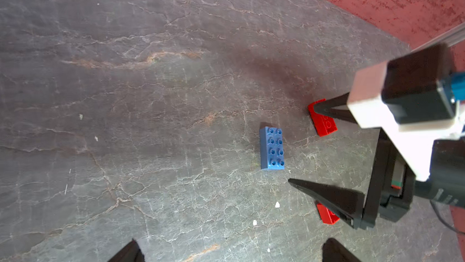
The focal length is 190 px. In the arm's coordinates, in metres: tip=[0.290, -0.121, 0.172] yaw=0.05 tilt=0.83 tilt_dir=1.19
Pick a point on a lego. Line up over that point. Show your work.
Lego: at (272, 148)
Where the gripper would land: (180, 218)
Offset right in the image ≈ 0.130 m
Offset up in the image ≈ 0.093 m
Image right, in the arm's axes = (cos(yaw), sin(yaw)) = (cos(0.05), sin(0.05)) = (0.999, 0.050)
Image up, in the arm's axes = (-sin(yaw), cos(yaw)) = (-0.050, 0.999)
Move = offset right × image right + offset up × image up = 0.130 × (0.999, 0.050) + 0.093 × (-0.050, 0.999) = (0.125, 0.099) m
Target = tip + move = (0.290, -0.121) + (0.125, 0.099) = (0.415, -0.022) m
Length of the move = √(0.125² + 0.099²) = 0.159 m
Lined up before the move (within 0.02 m)? 0.159 ≥ 0.02, so no
